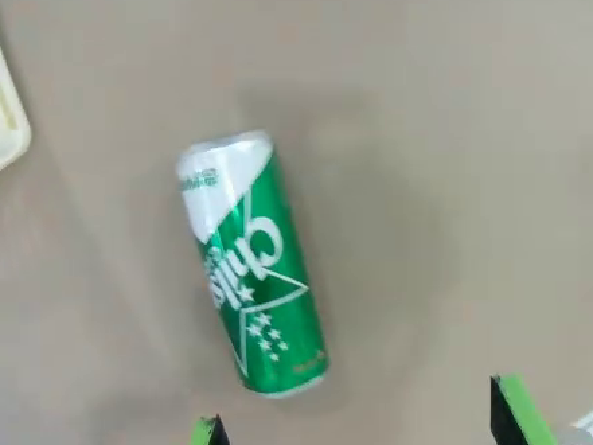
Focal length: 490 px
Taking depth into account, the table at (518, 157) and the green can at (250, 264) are 18 centimeters apart.
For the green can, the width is 5 centimeters.
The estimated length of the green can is 13 centimeters.
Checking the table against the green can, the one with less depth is the green can.
